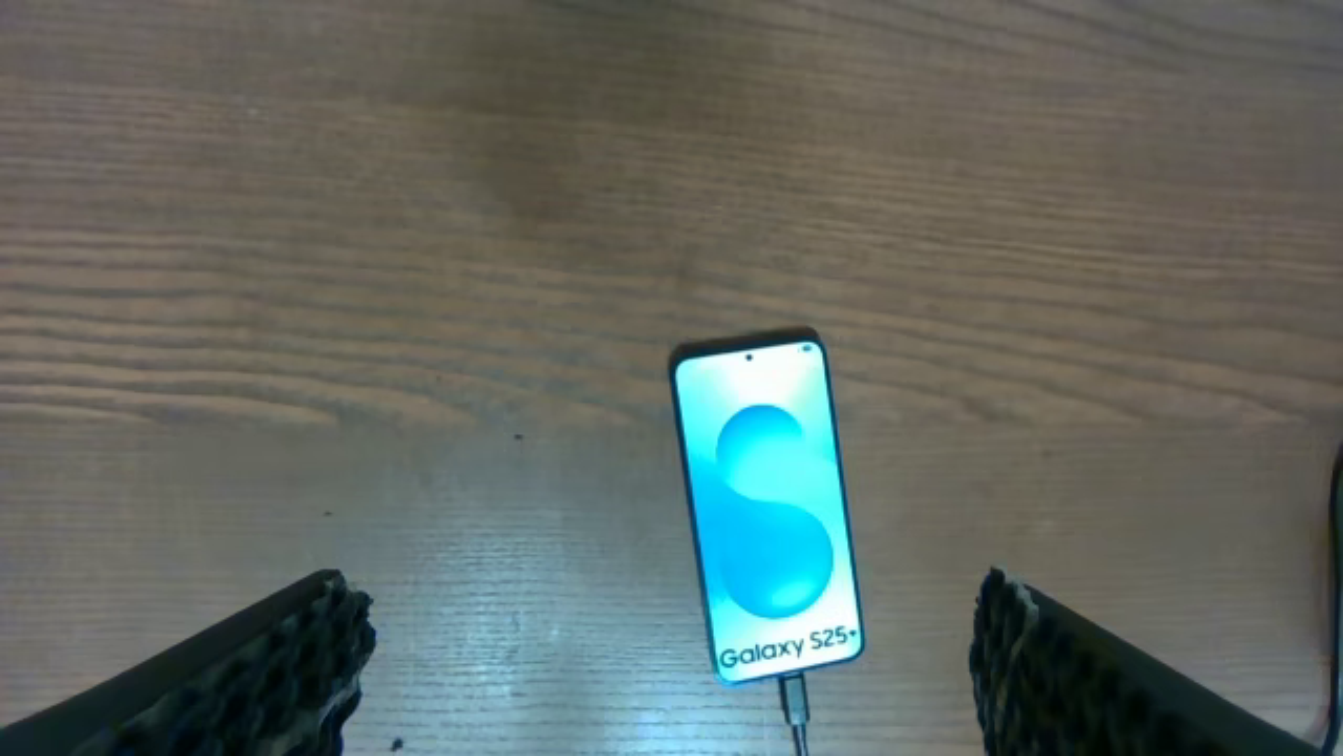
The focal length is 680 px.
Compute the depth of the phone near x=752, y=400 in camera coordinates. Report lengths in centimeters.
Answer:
31.9
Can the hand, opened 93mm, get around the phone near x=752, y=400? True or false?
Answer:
true
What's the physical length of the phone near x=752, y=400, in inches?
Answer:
6.3
